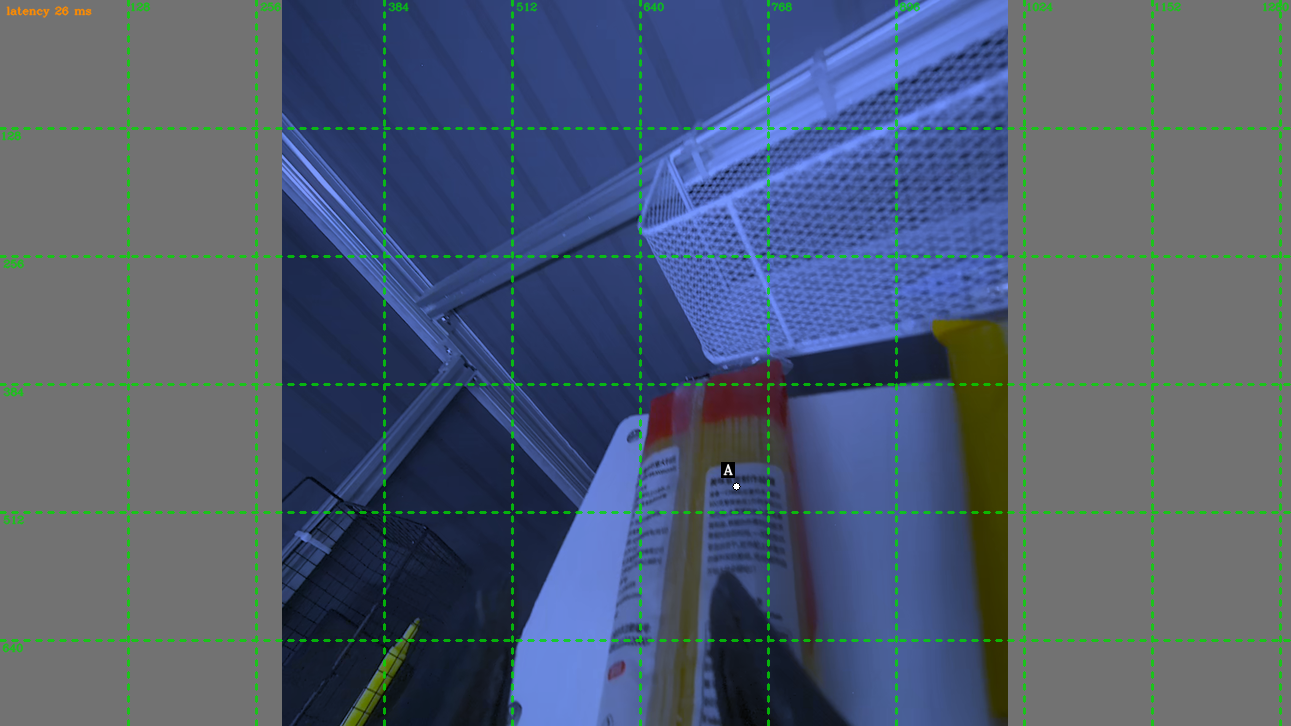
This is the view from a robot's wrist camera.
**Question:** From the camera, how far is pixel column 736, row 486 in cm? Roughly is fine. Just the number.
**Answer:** 18

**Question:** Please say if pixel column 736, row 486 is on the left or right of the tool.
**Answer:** right

